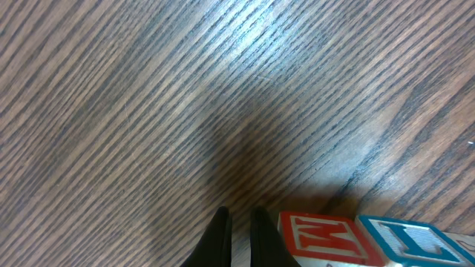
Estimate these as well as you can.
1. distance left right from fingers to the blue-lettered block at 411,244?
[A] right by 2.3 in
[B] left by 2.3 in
A
